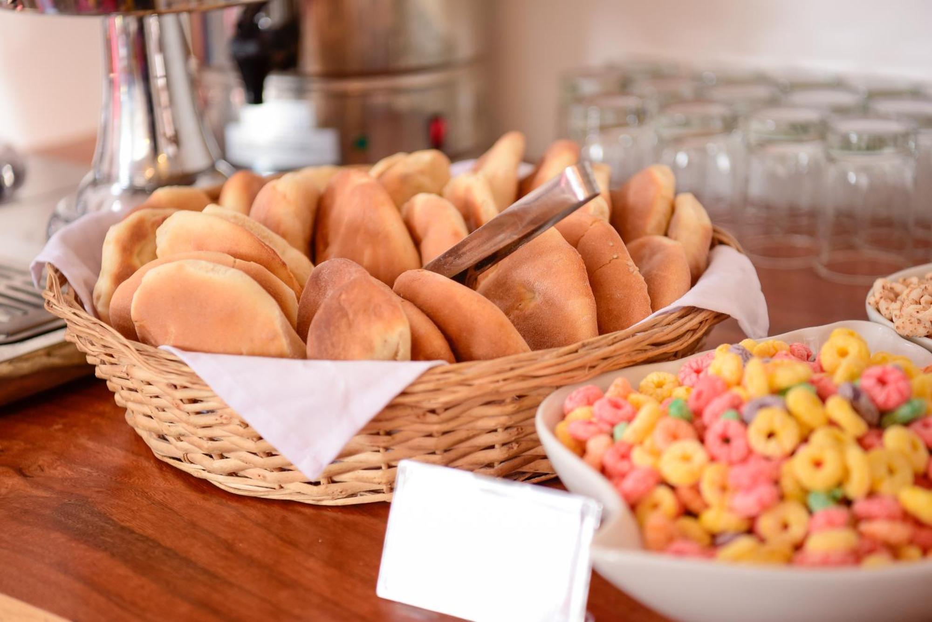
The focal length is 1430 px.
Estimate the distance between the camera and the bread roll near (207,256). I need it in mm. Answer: 821 mm
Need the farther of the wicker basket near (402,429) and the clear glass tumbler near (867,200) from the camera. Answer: The clear glass tumbler
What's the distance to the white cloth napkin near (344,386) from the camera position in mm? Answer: 747 mm
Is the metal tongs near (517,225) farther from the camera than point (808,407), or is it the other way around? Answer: The metal tongs near (517,225)
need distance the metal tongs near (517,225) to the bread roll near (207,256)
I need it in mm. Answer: 179 mm
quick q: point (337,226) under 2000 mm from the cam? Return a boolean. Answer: True
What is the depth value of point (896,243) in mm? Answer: 1177 mm
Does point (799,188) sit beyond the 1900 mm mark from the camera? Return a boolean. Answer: False
